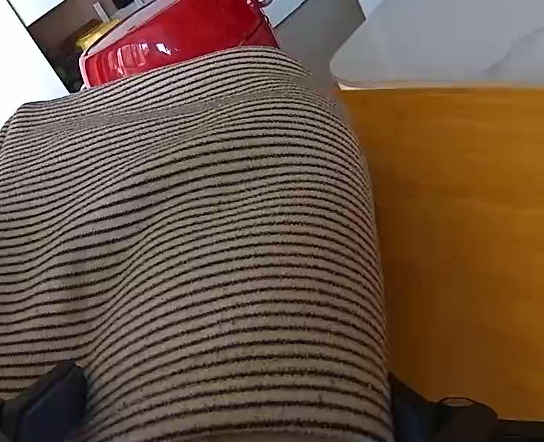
distance from camera to pixel (321, 31)? Answer in inches. Leave out the unit. 73.7
which of pixel (515, 204) and pixel (486, 111) does the camera see from farther away pixel (486, 111)
I'd like the distance from the camera to pixel (8, 360). Answer in inches. Leave out the unit. 5.1
how far apart pixel (8, 360) and pixel (140, 140)
Answer in inches. Leave out the unit. 3.4
In terms of distance from the camera, by what margin does pixel (232, 25) exceed pixel (140, 140)? Answer in inches. Leave out the unit. 17.1
What's the length of the vector from pixel (515, 204) to pixel (321, 31)? Answer in inches. Leave out the unit. 71.5
Let me know the depth of pixel (100, 319). Answer in inches. Leave out the unit. 5.1
Let me check the distance from pixel (232, 25) to pixel (100, 319). Answer in inches. Leave out the unit. 21.6
